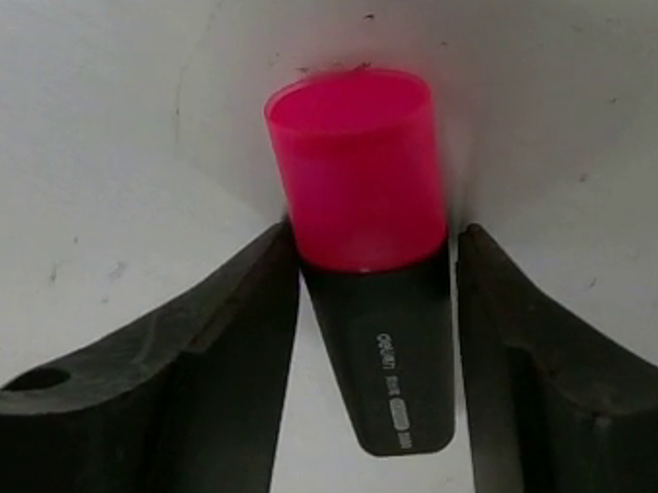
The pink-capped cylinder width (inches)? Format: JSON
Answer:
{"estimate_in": 1.0}
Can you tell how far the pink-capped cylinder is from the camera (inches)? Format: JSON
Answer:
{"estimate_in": 4.6}
